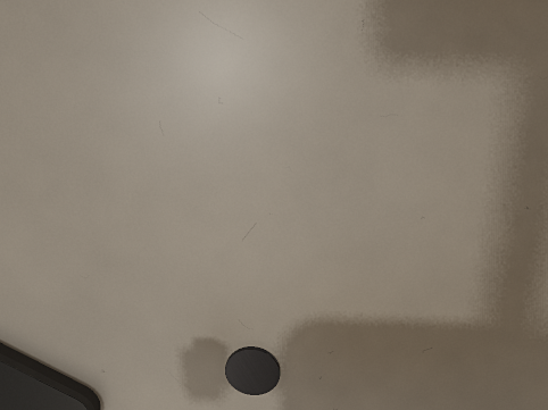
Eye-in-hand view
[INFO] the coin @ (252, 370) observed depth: 20.2 centimeters.
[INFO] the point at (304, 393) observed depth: 20.6 centimeters.
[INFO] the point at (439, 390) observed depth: 19.9 centimeters.
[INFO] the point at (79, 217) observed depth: 19.0 centimeters.
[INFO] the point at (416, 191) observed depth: 17.4 centimeters.
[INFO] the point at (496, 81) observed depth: 16.0 centimeters.
